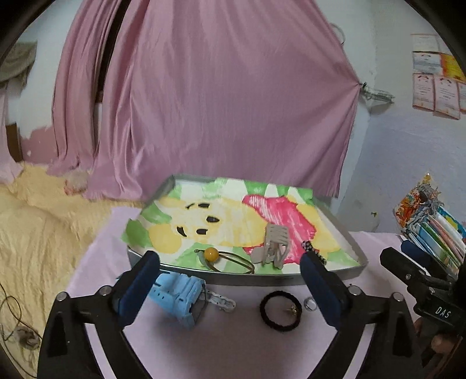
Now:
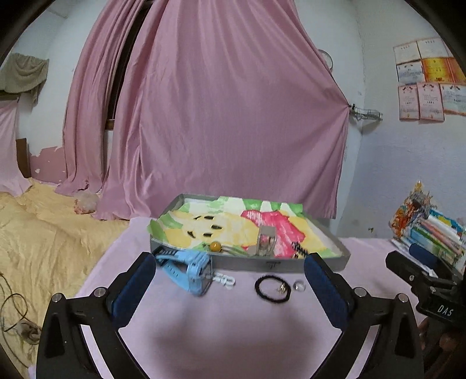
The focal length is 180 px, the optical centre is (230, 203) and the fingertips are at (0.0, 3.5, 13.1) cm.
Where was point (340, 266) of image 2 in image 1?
[353, 275]
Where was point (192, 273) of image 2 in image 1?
[179, 311]
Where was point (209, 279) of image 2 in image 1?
[203, 301]
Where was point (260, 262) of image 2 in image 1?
[267, 278]
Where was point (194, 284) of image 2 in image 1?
[184, 320]
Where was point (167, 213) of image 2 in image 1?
[152, 203]
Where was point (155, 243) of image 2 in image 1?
[133, 256]
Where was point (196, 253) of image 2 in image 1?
[184, 281]
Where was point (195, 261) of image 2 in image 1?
[184, 294]
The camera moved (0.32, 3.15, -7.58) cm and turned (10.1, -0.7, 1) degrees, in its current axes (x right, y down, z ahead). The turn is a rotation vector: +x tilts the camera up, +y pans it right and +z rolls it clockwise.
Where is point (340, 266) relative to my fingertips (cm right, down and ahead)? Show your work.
Match in image 1: (353, 275)
Lens distortion: too large to triangulate
Depth by eye ≈ 26.7 cm
Right of the camera ≈ 20.2 cm
Down from the camera ≈ 11.6 cm
Offset = (right, down, depth) - fingertips = (20.2, 11.6, 26.7) - (0.0, 3.5, 13.1) = (20.2, 8.1, 13.6) cm
Is that point where the fingertips would close? no
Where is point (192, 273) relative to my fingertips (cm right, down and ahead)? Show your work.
Match in image 1: (179, 311)
Lens distortion: too large to triangulate
Depth by eye ≈ 18.0 cm
Right of the camera ≈ -4.1 cm
Down from the camera ≈ 7.6 cm
Offset = (right, down, depth) - fingertips = (-4.1, 7.6, 18.0) - (0.0, 3.5, 13.1) = (-4.1, 4.1, 4.9) cm
Is that point where the fingertips would close? no
